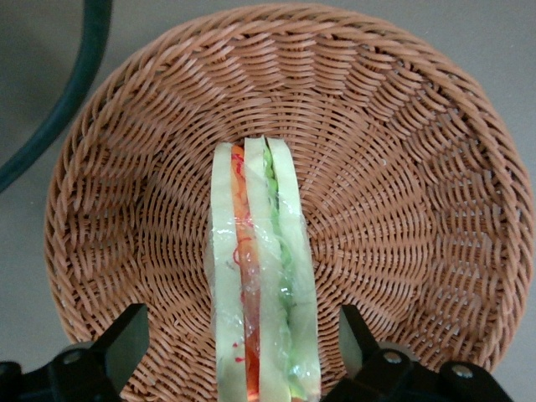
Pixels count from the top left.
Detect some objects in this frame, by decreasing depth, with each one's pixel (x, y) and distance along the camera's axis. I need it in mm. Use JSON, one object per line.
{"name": "brown wicker basket", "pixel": [415, 193], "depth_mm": 225}
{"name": "wrapped sandwich", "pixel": [258, 259], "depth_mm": 158}

